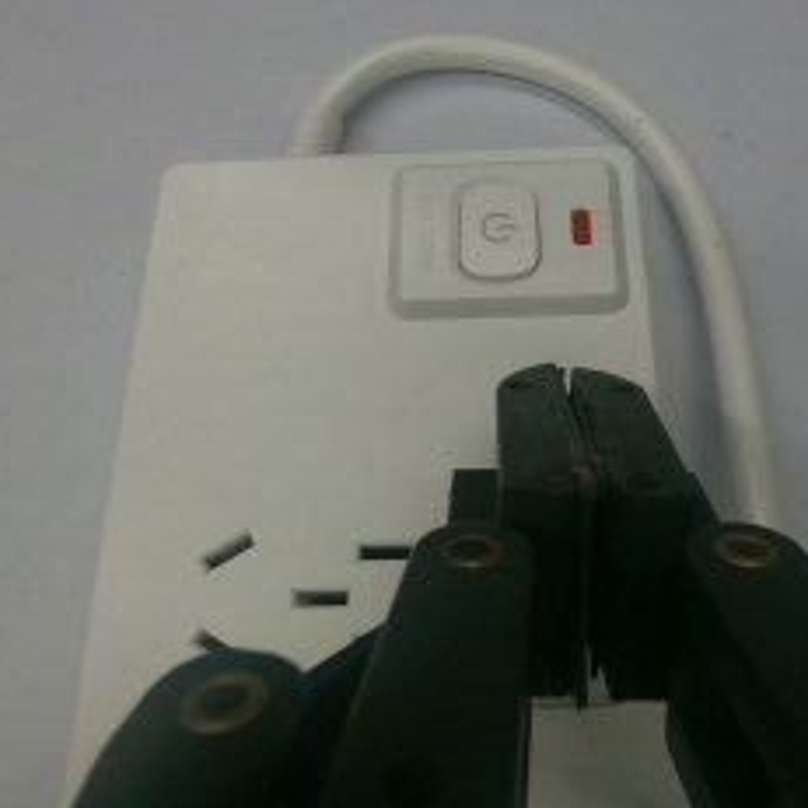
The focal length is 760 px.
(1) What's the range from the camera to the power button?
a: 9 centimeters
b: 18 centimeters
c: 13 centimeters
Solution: c: 13 centimeters
